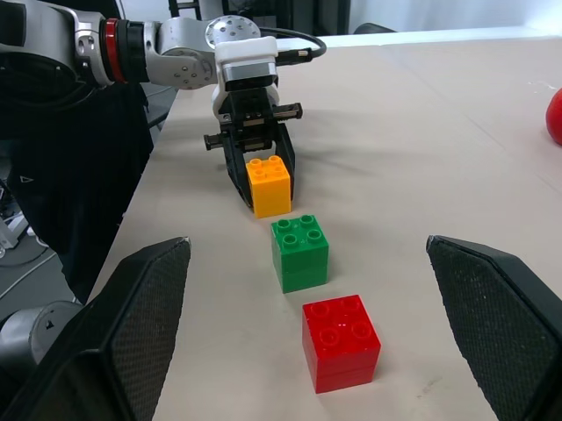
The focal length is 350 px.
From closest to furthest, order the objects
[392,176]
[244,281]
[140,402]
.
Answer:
1. [140,402]
2. [244,281]
3. [392,176]

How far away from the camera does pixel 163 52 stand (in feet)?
1.020

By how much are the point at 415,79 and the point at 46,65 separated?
18.52 inches

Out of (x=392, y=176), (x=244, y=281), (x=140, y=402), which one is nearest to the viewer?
(x=140, y=402)

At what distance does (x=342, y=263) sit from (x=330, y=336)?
0.086 m

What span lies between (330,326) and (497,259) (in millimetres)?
102

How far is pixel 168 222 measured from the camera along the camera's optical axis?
0.292 m

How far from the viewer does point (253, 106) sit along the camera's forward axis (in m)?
0.295

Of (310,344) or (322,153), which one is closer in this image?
(310,344)

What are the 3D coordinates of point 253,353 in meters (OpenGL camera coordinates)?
(-0.013, -0.080, -0.194)

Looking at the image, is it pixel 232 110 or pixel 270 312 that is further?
pixel 232 110

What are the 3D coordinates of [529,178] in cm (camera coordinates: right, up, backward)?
(23.1, 3.0, -31.3)

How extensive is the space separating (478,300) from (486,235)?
8.36 inches

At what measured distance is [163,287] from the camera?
0.260 feet

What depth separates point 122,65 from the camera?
1.054 feet

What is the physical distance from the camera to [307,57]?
12.71 inches

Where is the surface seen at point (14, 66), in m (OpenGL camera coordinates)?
(-0.215, 0.120, -0.282)

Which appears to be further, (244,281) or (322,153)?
(322,153)

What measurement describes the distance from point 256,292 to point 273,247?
0.031 m

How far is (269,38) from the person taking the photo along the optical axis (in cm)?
26.8

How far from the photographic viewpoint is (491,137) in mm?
375

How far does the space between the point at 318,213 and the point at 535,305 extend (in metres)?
0.225

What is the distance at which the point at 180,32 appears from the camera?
0.313 meters
